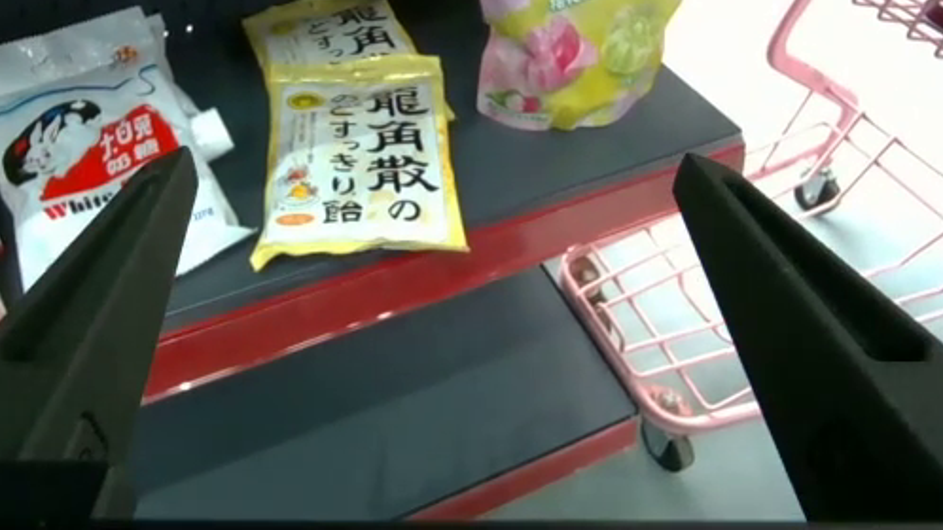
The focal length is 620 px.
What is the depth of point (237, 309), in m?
0.372
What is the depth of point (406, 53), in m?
0.510
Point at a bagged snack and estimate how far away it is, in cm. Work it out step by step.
Pixel: (362, 188)
Edge pixels: (268, 168), (447, 152)
Apparent size = sqrt((447 - 268)^2 + (168 - 152)^2) = 180 px
True size: about 12.0 cm
Distance from the camera = focal length * true size / apparent size = 620 * 12.0 / 180 = 41.3 cm
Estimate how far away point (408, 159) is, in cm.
41.3
